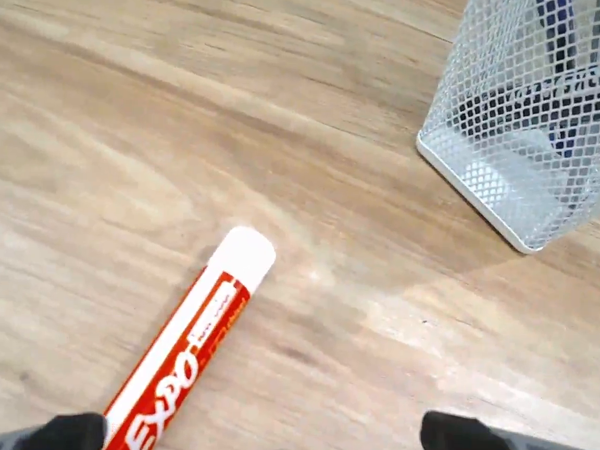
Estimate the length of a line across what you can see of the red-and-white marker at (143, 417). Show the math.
True size ≈ 1.6 cm
Edges: (114, 398), (164, 430)
Apparent size = √((164 - 114)² + (430 - 398)²) = 59 px
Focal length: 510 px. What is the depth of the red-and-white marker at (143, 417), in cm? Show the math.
Distance = focal length × true size / apparent size = 510 × 1.6 / 59 = 13.8 cm
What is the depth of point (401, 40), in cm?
24.5
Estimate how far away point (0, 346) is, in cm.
15.2
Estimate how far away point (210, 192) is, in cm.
18.7
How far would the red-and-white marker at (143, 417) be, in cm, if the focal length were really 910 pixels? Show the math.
Distance = focal length × true size / apparent size = 910 × 1.6 / 59 = 24.7 cm
